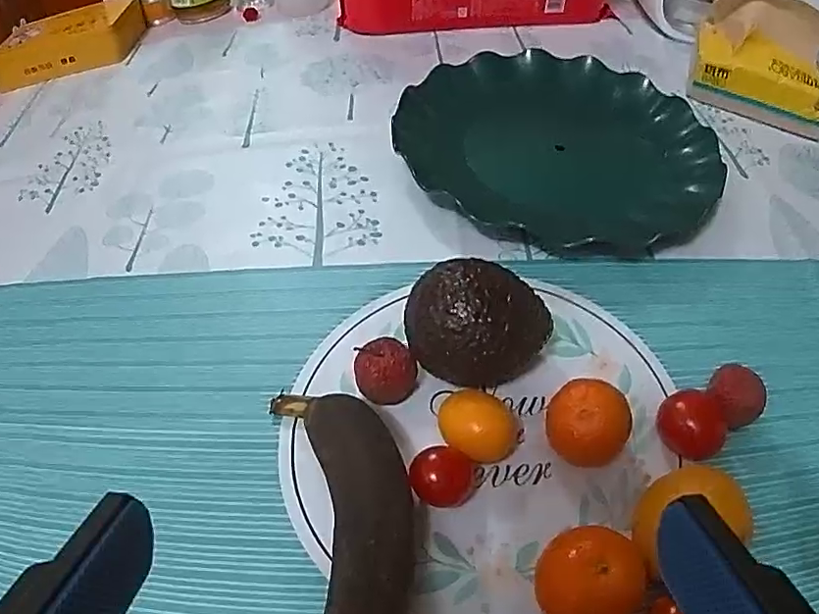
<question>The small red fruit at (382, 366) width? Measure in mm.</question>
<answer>approx. 30 millimetres</answer>
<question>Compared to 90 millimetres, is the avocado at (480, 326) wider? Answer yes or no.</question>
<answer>no</answer>
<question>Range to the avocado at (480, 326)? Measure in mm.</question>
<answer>approx. 269 millimetres</answer>
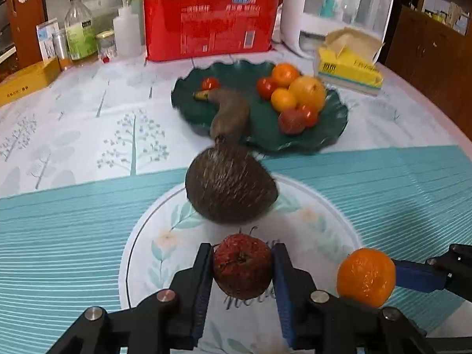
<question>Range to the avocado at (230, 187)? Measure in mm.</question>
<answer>approx. 159 millimetres</answer>
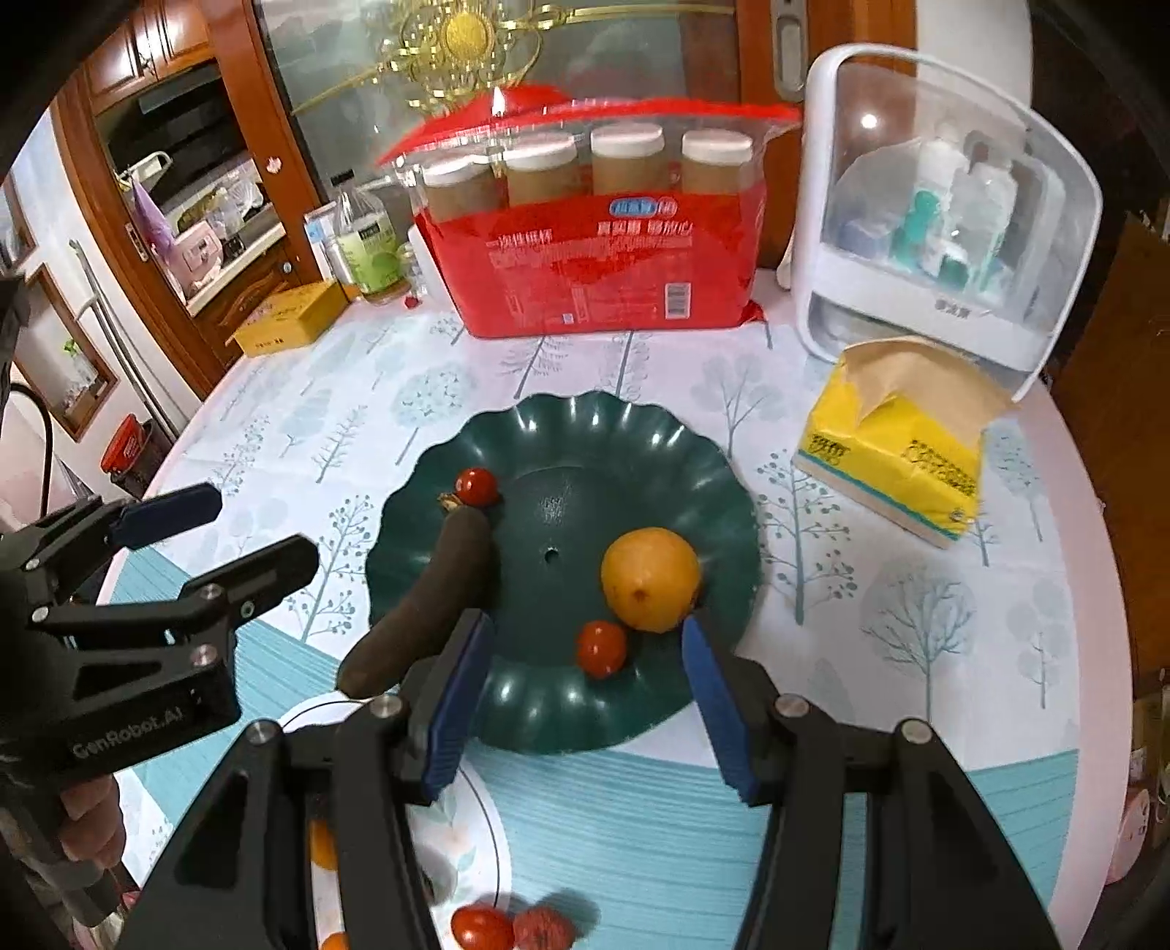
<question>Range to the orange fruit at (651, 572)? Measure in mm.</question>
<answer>approx. 212 millimetres</answer>
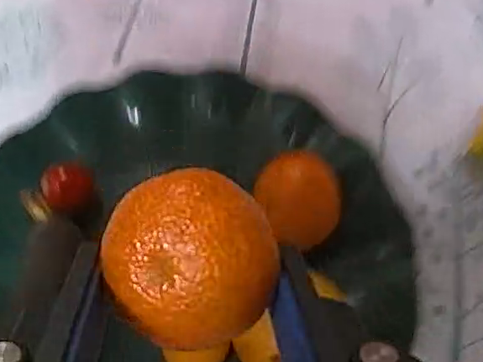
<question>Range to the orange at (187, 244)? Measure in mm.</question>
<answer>approx. 102 millimetres</answer>
